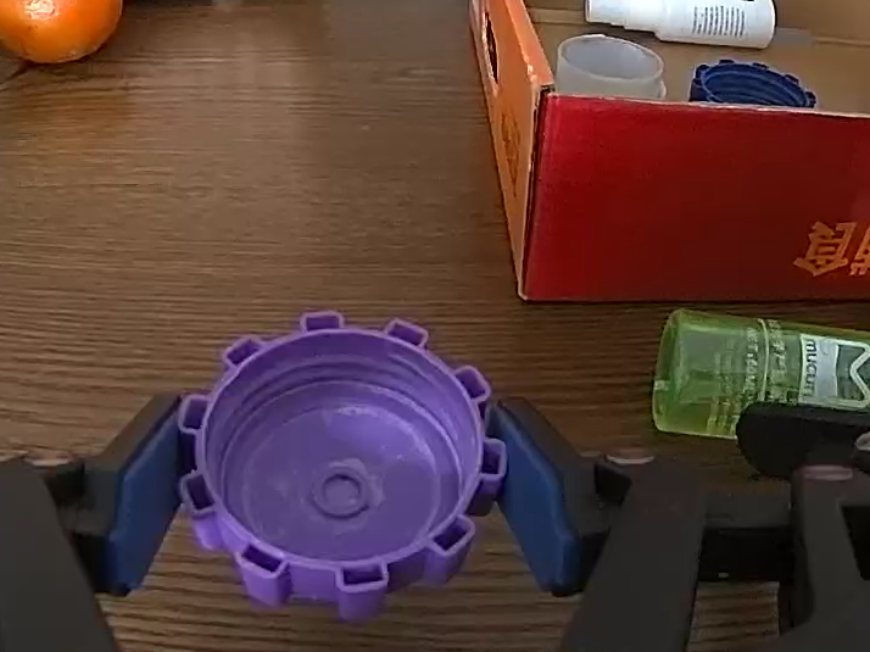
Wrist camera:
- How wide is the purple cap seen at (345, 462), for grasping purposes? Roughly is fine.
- 5cm
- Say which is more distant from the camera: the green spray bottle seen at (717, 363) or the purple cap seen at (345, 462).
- The green spray bottle is further away.
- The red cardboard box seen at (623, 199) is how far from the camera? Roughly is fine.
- Roughly 25cm from the viewpoint.
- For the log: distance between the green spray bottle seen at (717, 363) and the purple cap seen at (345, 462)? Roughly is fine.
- The distance is about 11cm.
